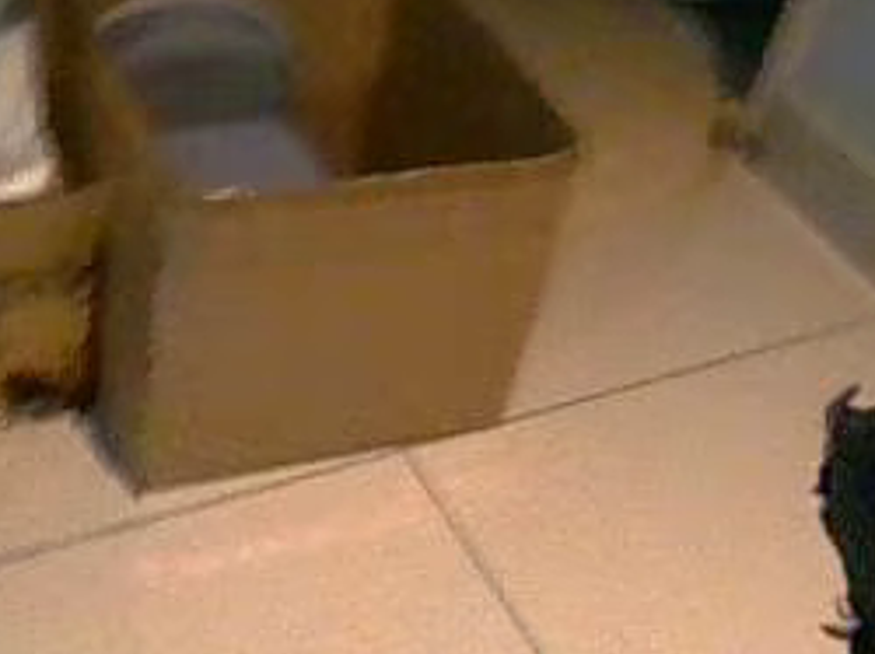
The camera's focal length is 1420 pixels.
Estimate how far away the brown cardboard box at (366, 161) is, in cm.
95.3
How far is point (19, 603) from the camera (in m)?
0.963
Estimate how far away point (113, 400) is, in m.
1.041
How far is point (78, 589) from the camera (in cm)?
97.4
